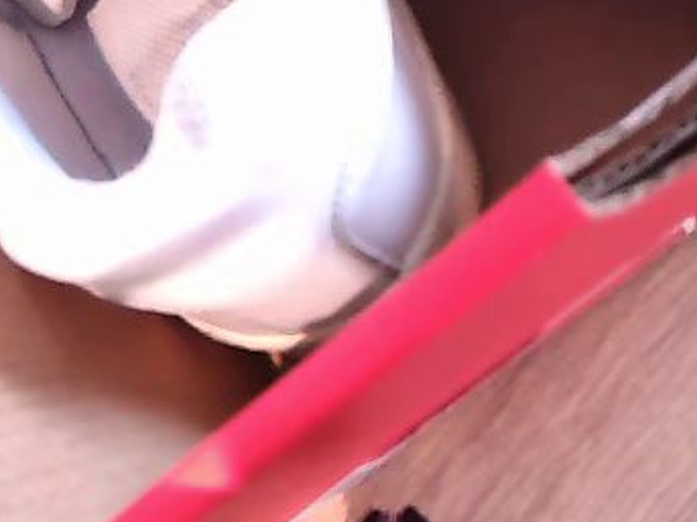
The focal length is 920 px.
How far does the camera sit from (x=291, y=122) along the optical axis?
0.422ft

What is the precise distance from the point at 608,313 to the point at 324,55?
0.302 ft

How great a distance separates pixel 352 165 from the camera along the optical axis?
134 mm

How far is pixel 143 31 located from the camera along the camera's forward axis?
210 mm

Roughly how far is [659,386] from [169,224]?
4.26 inches

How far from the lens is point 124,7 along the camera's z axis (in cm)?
21.2

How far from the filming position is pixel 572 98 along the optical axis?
7.61 inches

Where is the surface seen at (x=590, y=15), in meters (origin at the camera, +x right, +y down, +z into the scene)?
(0.050, -0.050, 0.193)

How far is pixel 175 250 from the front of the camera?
133 mm

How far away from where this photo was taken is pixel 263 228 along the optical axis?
13.4 centimetres

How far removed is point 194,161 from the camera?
0.128 metres

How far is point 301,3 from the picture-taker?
128 millimetres

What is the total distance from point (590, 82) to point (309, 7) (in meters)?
0.084

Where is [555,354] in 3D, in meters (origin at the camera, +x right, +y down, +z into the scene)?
(0.044, 0.020, 0.193)

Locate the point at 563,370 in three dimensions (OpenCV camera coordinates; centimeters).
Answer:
(4.6, 2.3, 19.2)
